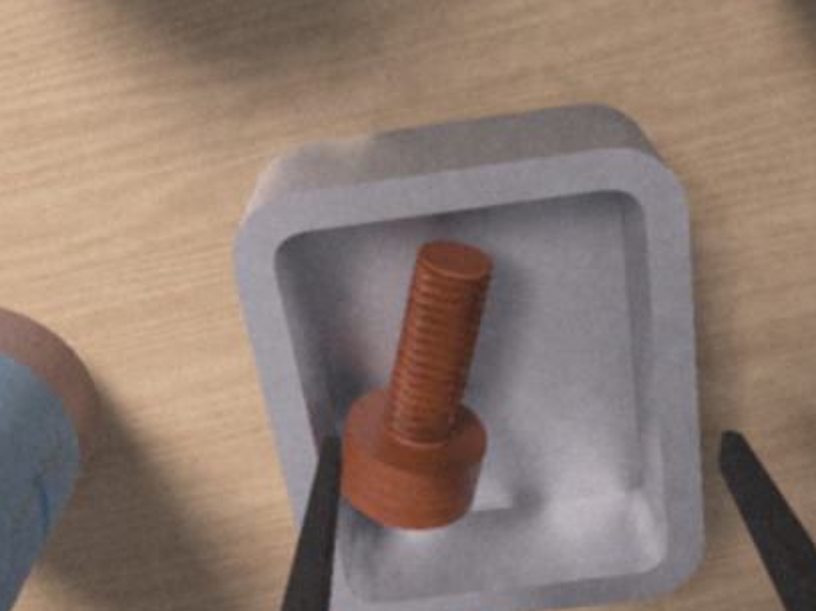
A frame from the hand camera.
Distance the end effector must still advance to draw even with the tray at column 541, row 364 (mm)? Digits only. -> 54
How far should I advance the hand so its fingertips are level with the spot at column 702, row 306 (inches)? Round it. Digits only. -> 2
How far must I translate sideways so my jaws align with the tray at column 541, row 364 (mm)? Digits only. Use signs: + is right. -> +10
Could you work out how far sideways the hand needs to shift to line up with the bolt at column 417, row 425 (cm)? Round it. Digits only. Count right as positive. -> -2
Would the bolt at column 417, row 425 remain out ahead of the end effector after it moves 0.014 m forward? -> yes
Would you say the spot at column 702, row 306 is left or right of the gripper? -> right
